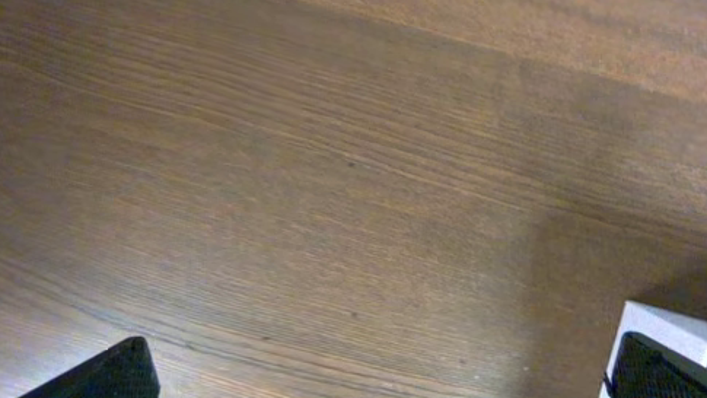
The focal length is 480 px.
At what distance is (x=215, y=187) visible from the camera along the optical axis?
36.0 centimetres

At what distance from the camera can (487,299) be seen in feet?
1.098

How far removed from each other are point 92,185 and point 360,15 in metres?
0.239

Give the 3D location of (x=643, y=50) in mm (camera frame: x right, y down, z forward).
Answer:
(207, -106, 319)

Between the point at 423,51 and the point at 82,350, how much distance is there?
340 mm

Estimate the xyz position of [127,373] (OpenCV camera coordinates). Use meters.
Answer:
(-0.041, 0.032, 0.090)

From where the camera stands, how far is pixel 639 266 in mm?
321

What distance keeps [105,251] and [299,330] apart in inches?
6.25

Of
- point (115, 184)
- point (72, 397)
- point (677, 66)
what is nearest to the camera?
point (72, 397)

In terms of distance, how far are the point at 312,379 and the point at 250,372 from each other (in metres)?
0.047

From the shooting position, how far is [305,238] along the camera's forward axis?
351 millimetres

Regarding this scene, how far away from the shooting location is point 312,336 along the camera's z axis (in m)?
0.351

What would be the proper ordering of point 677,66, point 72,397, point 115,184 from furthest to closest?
1. point 115,184
2. point 677,66
3. point 72,397

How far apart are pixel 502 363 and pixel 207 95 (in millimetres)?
292

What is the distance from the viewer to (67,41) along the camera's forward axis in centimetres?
37.3

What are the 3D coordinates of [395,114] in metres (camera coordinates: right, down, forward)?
(0.031, -0.061, 0.342)

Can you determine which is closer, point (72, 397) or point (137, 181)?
point (72, 397)

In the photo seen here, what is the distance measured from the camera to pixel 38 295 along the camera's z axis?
1.239 ft

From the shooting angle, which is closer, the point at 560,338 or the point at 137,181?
the point at 560,338

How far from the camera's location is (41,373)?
378mm

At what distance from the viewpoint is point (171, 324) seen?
36.5cm

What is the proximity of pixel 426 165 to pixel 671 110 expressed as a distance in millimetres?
179
